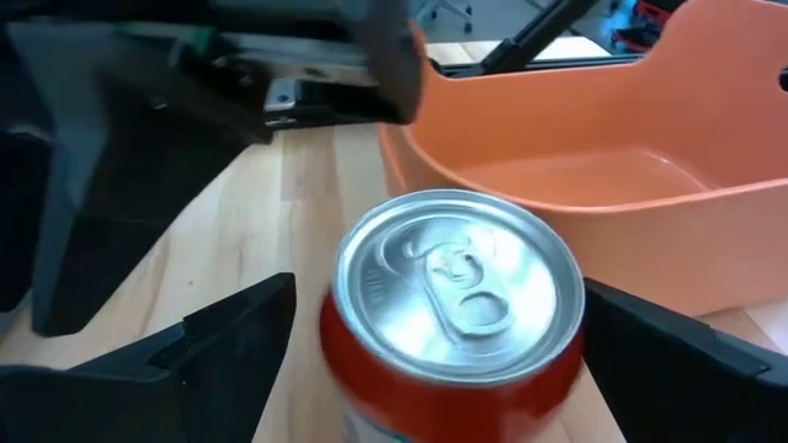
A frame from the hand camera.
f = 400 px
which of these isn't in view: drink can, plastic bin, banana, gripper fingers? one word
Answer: Banana
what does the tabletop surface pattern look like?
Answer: It has light wood grain with visible seams between the strips.
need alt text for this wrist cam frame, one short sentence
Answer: A red soda can with a silver top sits between black gripper fingers beside an orange bin on a wooden table.
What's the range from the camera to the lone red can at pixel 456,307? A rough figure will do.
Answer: 3 inches
